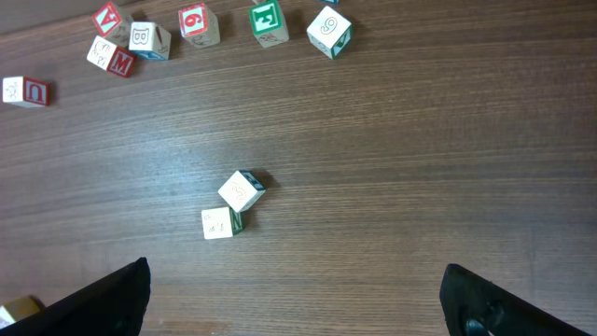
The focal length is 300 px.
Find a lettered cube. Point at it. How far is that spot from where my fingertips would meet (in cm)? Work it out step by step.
Where the fingertips would meet: at (294, 278), depth: about 9.5 cm
Lettered cube: at (25, 91), depth: about 35.4 cm
Ahead = object depth - fingertip depth = 35.4 - 9.5 = 25.9 cm
Right of the fingertips: about -31.8 cm
Down from the fingertips: about -12.4 cm
Total distance = sqrt(ahead^2 + right^2 + down^2) = sqrt(25.9^2 + (-31.8)^2 + (-12.4)^2) = 42.8 cm
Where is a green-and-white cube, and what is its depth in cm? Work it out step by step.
Location: (266, 15)
Opposite edges: (253, 29), (284, 18)
Size in pixels = sqrt((284 - 253)^2 + (29 - 18)^2) = 33 px
Real size: about 3.2 cm
Distance from the camera = focal length * real size / size in pixels = 300 * 3.2 / 33 = 29.1 cm
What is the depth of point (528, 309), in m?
0.065
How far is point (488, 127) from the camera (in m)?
0.279
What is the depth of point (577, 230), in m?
0.263
